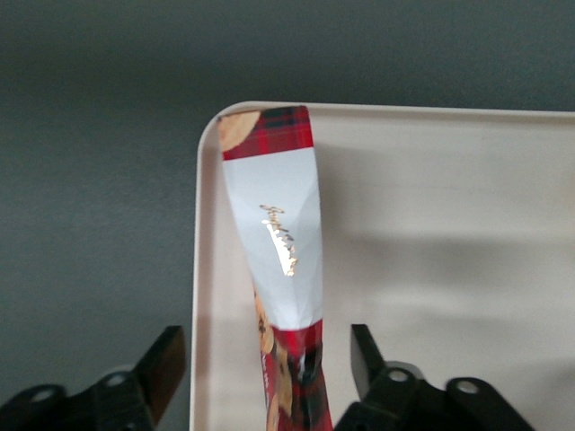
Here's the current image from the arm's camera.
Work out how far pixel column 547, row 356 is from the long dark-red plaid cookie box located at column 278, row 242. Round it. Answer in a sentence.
Measured in 3D, the distance from pixel column 547, row 356 to the long dark-red plaid cookie box located at column 278, row 242 is 21 cm.
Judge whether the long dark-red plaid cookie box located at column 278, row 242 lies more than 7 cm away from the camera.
Yes
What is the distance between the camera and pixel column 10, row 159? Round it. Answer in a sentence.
The camera sees pixel column 10, row 159 at a depth of 23 cm.
